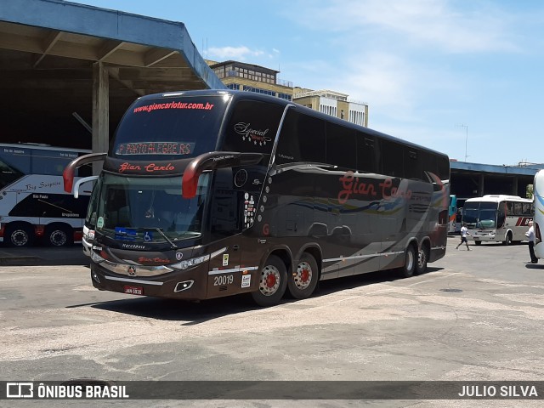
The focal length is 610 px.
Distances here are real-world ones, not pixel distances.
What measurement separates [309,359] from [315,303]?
200 inches

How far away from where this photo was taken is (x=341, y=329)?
972cm

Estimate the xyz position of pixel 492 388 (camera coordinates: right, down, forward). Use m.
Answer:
(2.36, 1.97, 6.55)

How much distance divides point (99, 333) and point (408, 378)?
179 inches

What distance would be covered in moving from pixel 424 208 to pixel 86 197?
16326 mm

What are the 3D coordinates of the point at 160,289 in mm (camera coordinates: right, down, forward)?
(-1841, 1407, 10070)

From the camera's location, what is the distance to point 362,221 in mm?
15375

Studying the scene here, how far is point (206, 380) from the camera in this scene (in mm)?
6551

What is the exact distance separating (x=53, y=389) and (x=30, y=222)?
2254 centimetres

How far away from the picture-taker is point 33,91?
32.6 metres

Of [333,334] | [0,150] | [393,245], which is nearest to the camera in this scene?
[333,334]

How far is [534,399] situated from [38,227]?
2474 centimetres

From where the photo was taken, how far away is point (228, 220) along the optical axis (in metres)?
10.5

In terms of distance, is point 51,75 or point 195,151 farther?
point 51,75

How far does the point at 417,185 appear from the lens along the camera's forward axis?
61.5 ft

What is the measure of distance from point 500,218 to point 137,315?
3595cm

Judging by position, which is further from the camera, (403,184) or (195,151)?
(403,184)

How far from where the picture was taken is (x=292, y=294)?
41.8 feet

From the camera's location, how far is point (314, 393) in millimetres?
6180

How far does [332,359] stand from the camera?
299 inches

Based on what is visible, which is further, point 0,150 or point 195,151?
point 0,150

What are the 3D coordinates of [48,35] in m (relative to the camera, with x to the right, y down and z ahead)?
(-7.79, -5.87, 21.27)

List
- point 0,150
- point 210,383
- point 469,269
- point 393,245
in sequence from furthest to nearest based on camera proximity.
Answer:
1. point 0,150
2. point 469,269
3. point 393,245
4. point 210,383
